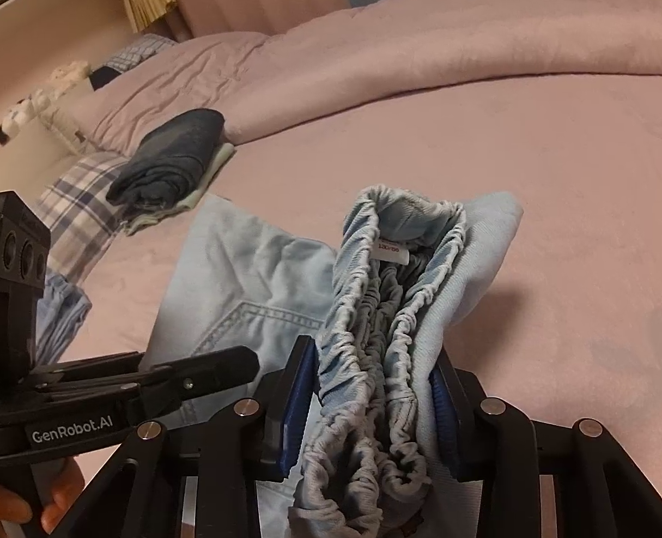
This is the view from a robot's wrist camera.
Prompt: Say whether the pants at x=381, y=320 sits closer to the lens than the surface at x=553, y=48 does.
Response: yes

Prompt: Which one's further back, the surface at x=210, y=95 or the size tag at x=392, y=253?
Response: the surface at x=210, y=95

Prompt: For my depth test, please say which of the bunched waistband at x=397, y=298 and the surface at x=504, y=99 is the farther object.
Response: the surface at x=504, y=99

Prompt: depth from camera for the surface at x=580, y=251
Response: 17.8 cm

